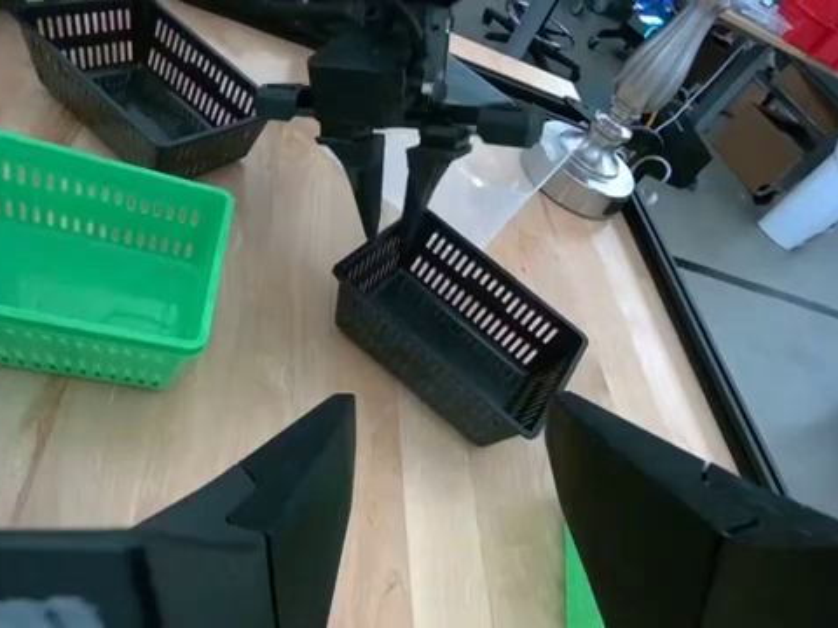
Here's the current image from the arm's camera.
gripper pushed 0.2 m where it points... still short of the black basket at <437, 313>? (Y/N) Y
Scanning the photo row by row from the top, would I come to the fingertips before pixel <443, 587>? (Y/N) Y
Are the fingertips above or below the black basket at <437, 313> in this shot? below
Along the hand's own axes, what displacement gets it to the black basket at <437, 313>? right by 0.020 m; down by 0.089 m; forward by 0.299 m
